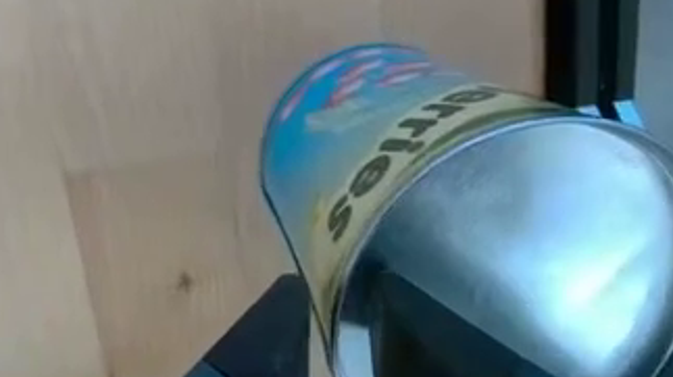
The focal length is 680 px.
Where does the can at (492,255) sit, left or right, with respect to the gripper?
Right.
